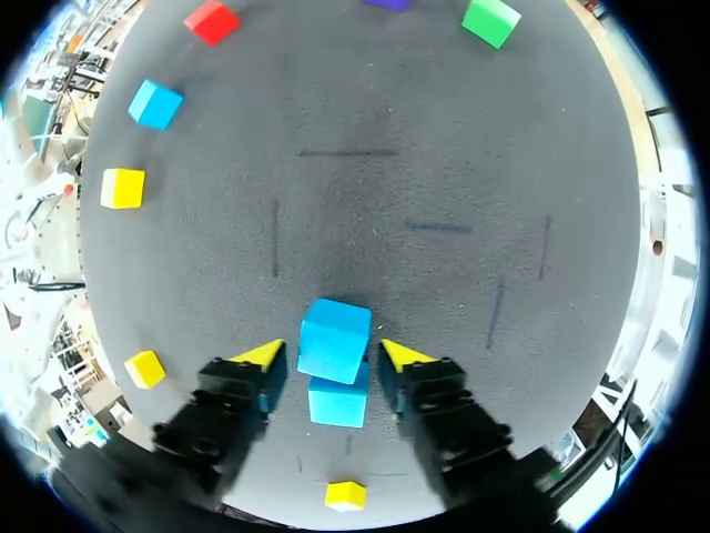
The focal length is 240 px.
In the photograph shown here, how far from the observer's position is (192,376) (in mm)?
161

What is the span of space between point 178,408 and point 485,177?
1.153ft

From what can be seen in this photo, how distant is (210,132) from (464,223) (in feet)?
0.53

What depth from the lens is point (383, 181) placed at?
0.11 metres

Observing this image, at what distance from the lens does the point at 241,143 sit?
0.389 ft

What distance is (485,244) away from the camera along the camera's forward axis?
0.358 ft

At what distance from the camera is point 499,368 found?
0.12 meters

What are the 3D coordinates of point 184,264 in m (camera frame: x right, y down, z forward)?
(-0.108, 0.005, 0.139)

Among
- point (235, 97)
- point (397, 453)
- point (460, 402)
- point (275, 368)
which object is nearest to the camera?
point (460, 402)

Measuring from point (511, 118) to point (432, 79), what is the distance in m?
0.05

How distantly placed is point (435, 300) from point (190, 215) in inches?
6.31

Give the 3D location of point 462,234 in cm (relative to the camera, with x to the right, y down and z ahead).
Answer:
(6.4, -1.2, 11.1)

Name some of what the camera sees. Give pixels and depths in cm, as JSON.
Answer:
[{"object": "blue cube", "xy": [334, 339], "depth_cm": 9.8}]

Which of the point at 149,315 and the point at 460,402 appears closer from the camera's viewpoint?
the point at 460,402

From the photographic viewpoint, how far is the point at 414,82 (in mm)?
98

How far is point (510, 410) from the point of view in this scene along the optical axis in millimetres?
124

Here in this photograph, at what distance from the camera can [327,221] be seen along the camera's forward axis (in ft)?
0.39

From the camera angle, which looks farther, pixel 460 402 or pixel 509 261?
pixel 509 261
